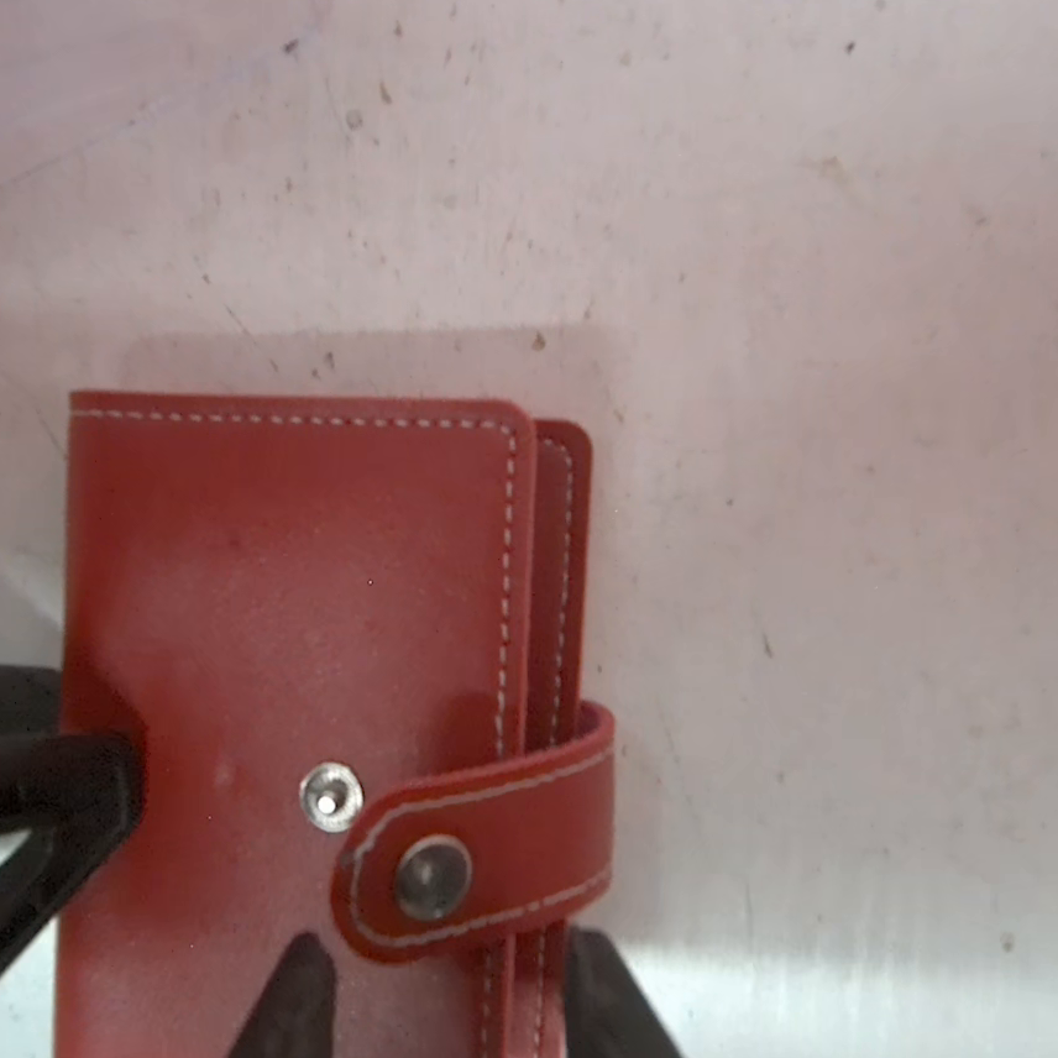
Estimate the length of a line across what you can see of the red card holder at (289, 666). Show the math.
True size ≈ 6.9 cm
Opposite edges: (140, 812), (614, 821)
Size in the image = √((614 − 140)² + (821 − 812)²) = 474 px
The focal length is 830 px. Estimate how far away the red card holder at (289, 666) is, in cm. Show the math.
Distance = focal length × true size ÷ size in the image = 830 × 6.9 ÷ 474 = 12.1 cm
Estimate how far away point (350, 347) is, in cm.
13.4
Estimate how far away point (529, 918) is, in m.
0.106
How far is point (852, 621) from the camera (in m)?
0.129
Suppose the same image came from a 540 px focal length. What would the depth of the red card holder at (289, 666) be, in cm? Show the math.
Distance = focal length × true size ÷ size in the image = 540 × 6.9 ÷ 474 = 7.9 cm
